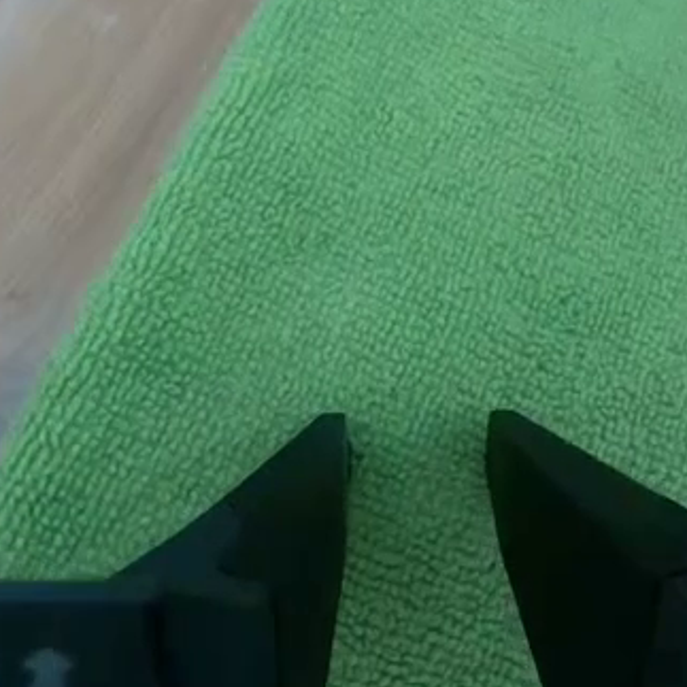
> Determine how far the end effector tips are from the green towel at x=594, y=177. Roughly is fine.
6 cm
